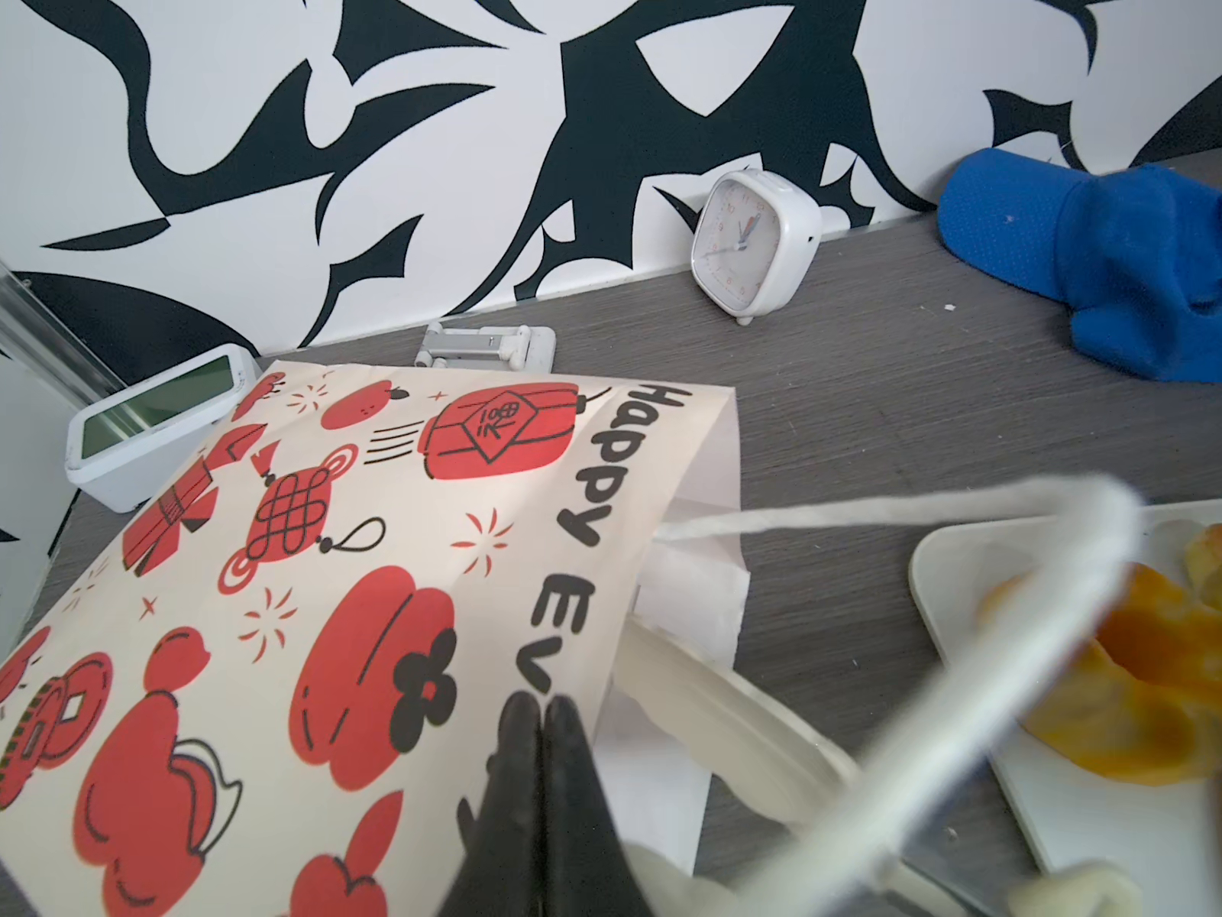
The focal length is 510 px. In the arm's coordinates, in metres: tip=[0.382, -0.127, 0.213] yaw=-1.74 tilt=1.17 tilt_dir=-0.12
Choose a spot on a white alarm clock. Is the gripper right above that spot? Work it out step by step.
White alarm clock: at (751, 238)
Going straight down, the gripper lands at: (585, 838)
Error right in the picture ~ 0.155 m
Error up in the picture ~ 0.339 m
Picture right, in the arm's axes = (cos(yaw), sin(yaw)) = (cos(-1.74), sin(-1.74)) = (-0.168, -0.986)
Picture up, in the arm's axes = (-sin(yaw), cos(yaw)) = (0.986, -0.168)
Move = error right * picture right + error up * picture up = 0.155 * (-0.168, -0.986) + 0.339 * (0.986, -0.168) = (0.308, -0.210) m
New position = tip + move = (0.382, -0.127) + (0.308, -0.210) = (0.690, -0.337) m
Length of the move = sqrt(0.308**2 + (-0.210)**2) = 0.373 m
Lined up (within 0.02 m)? 0.373 >= 0.02, so no
